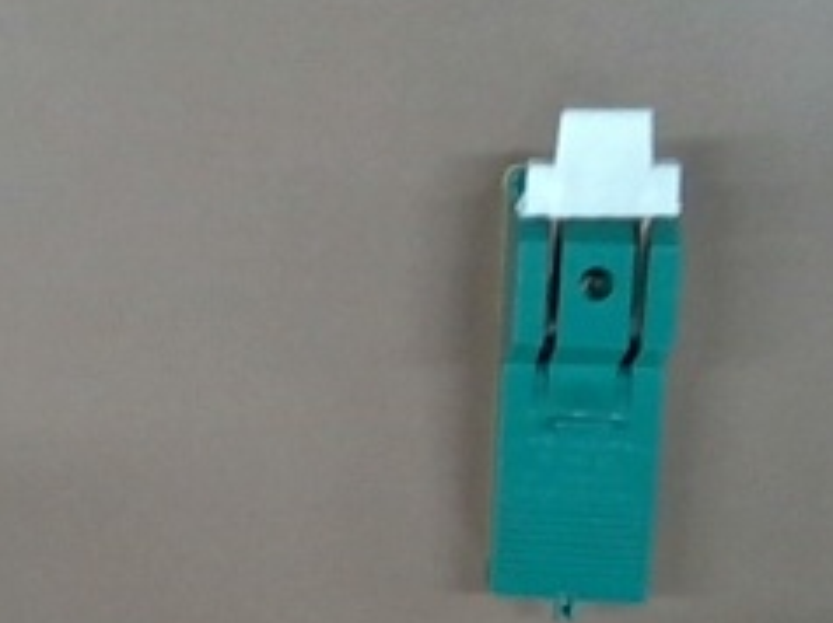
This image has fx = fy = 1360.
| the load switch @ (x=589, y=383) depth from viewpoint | 14.3 in |
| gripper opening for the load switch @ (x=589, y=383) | 1.8 in |
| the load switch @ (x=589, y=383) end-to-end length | 5.3 in |
